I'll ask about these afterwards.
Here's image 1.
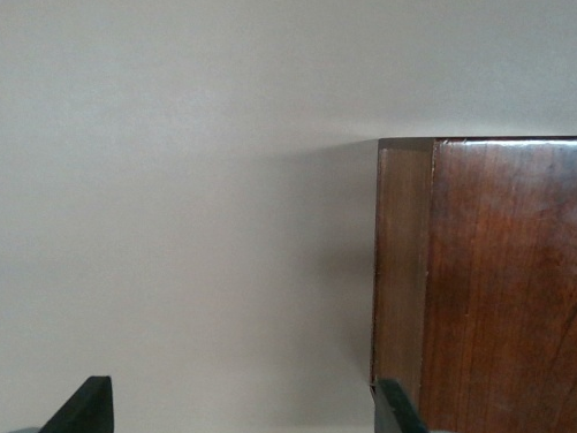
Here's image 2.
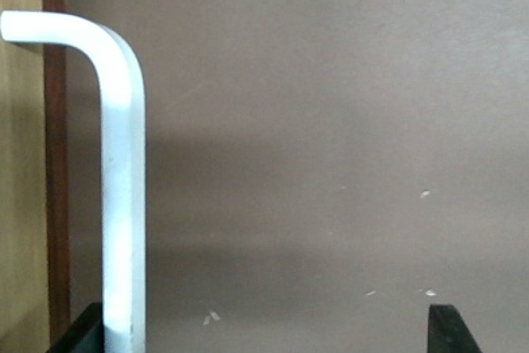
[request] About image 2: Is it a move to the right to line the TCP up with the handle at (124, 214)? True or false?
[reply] False.
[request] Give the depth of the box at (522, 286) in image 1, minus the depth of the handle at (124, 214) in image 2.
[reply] 9.9 inches.
